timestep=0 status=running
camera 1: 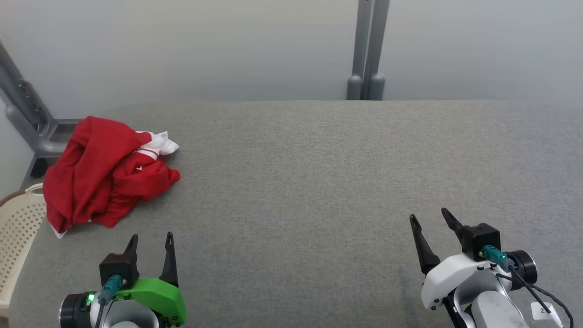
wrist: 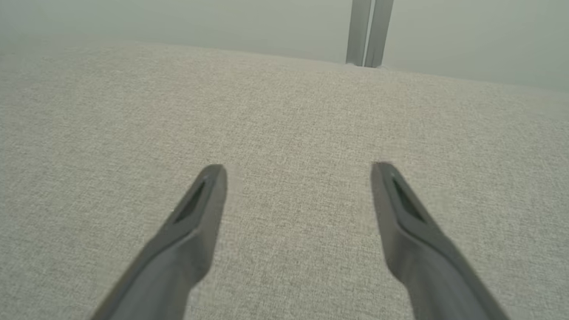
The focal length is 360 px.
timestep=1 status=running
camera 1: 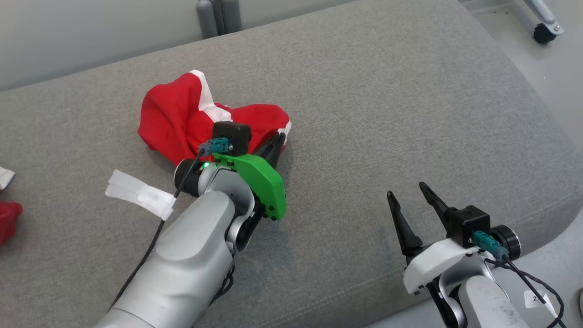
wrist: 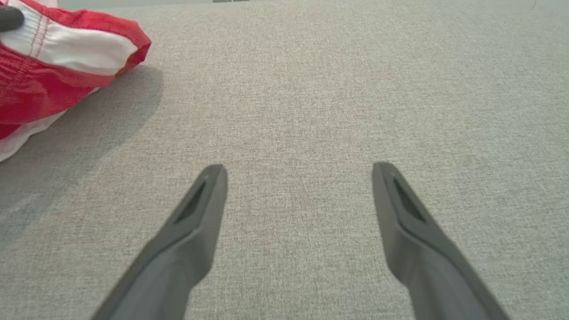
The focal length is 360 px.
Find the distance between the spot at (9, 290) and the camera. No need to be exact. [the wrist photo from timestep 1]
187 mm
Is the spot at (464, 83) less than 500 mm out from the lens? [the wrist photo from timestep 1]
Yep
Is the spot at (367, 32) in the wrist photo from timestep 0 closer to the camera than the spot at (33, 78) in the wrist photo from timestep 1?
Nope
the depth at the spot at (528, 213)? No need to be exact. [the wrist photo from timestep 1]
213 mm
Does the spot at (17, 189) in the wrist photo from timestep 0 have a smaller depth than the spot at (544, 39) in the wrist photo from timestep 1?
Yep
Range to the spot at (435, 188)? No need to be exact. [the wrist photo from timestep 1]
223 mm
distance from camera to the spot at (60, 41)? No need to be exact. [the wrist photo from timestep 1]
200 mm
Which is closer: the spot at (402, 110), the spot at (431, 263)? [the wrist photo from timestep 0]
The spot at (431, 263)
